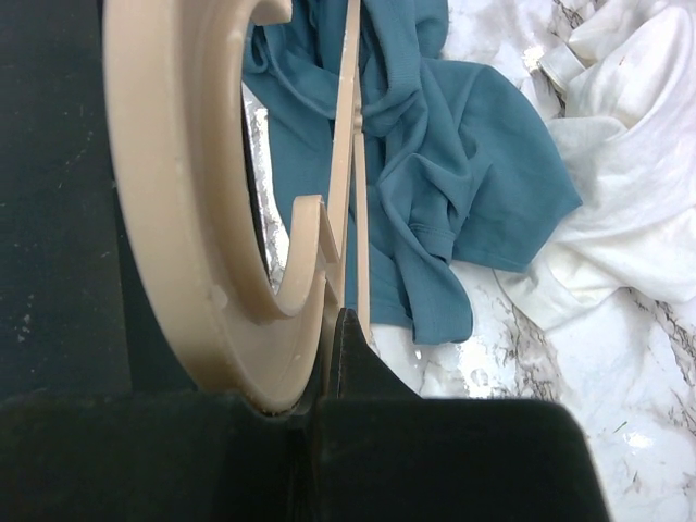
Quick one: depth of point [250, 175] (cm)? about 38.7 cm
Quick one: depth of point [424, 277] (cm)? about 31.4 cm
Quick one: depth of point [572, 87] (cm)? about 31.1 cm
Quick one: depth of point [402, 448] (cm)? about 3.3 cm
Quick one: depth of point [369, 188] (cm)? about 34.6 cm
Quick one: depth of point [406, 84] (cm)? about 31.1 cm
